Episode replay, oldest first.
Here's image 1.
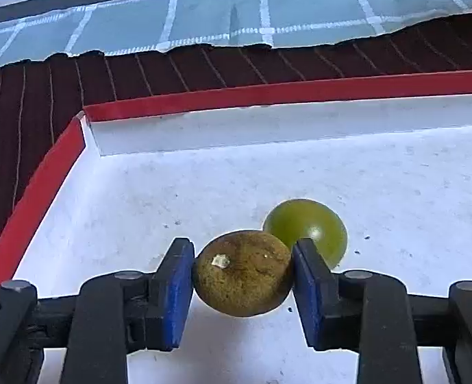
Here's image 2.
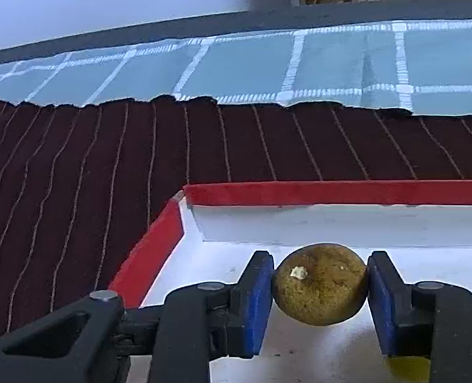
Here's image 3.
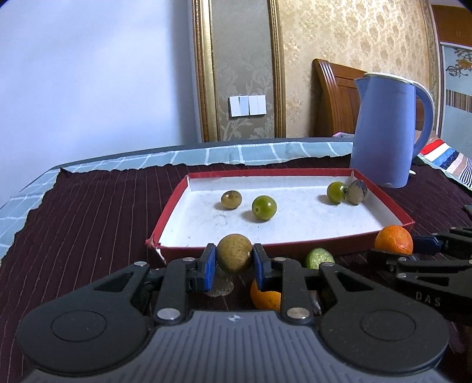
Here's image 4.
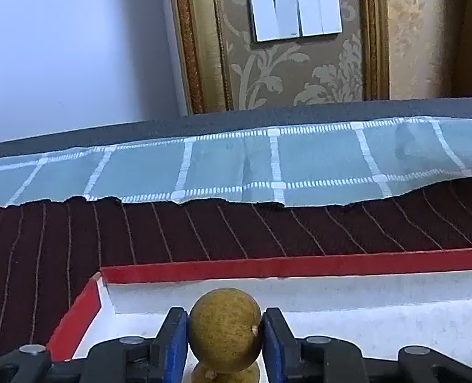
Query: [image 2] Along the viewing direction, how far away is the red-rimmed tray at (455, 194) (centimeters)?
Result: 19.2
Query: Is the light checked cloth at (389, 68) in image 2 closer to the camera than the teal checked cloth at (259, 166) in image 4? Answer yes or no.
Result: Yes.
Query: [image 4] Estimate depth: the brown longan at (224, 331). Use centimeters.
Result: 13.6
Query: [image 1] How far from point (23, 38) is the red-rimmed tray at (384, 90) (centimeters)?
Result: 38.2
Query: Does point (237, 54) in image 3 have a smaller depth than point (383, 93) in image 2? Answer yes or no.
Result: No.
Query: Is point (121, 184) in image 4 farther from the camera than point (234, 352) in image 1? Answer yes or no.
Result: Yes.
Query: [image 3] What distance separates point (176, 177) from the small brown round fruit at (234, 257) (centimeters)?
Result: 35.6
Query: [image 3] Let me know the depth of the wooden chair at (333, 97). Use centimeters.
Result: 98.0
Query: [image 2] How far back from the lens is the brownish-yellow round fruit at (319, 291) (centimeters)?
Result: 13.6
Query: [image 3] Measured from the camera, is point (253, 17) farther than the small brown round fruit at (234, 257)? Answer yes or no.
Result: Yes.
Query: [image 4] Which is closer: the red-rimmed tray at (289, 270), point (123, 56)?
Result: red-rimmed tray at (289, 270)
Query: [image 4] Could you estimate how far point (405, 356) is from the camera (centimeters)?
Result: 9.1
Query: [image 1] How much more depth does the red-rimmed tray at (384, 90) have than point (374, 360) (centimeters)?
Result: 19.1
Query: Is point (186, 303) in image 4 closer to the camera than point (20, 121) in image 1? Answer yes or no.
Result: Yes.
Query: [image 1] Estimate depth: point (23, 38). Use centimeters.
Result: 47.9
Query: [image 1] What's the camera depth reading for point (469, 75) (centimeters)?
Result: 25.7
